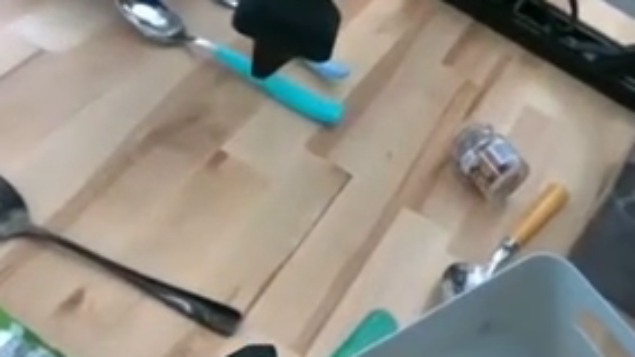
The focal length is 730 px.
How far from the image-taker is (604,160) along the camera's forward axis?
639 millimetres

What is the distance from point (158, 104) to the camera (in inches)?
21.60

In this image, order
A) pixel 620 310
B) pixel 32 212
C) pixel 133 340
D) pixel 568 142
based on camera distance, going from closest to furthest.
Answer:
pixel 133 340 → pixel 32 212 → pixel 620 310 → pixel 568 142

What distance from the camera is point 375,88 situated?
0.623 meters

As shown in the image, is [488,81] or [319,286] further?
[488,81]

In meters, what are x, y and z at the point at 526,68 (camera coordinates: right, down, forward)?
(0.205, -0.108, 0.701)

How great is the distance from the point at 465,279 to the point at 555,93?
0.278 metres

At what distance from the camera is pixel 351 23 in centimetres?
67.3

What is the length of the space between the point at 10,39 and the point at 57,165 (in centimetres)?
11.9

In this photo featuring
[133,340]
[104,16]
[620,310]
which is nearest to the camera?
[133,340]

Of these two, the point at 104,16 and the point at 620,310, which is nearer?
the point at 620,310

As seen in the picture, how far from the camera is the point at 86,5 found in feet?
1.969

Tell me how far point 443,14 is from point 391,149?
21.3 centimetres

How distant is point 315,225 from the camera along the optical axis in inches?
20.05

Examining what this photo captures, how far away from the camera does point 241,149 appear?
1.770 ft

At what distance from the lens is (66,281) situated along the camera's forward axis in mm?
438

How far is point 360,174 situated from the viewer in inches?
21.77

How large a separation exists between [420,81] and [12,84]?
1.037 feet

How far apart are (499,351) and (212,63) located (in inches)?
12.24

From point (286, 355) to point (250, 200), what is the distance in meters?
0.119

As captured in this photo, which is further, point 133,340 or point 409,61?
point 409,61

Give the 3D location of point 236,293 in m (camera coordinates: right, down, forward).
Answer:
(-0.048, 0.071, 0.458)

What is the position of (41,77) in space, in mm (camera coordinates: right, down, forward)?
(-185, -67, 540)
